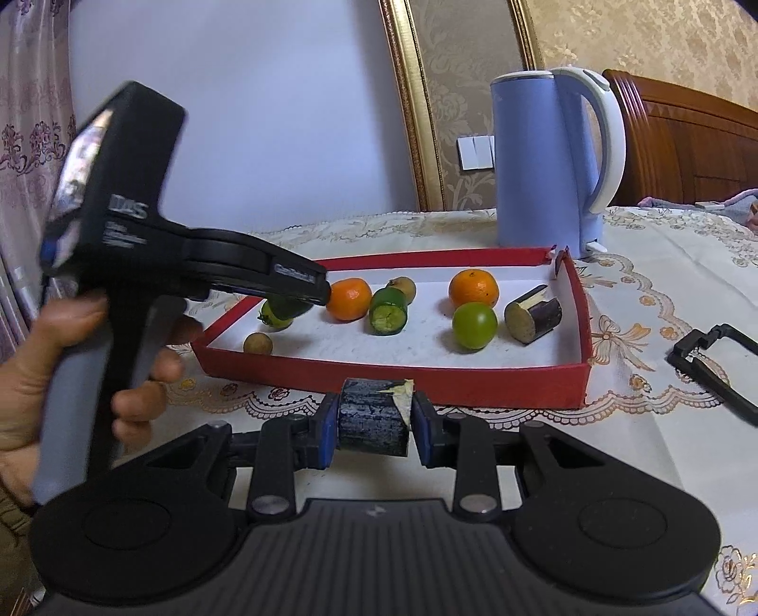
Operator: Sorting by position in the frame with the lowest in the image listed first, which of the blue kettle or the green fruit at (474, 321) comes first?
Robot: the green fruit
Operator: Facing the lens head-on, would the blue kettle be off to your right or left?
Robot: left
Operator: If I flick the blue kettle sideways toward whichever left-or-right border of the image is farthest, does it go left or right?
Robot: left
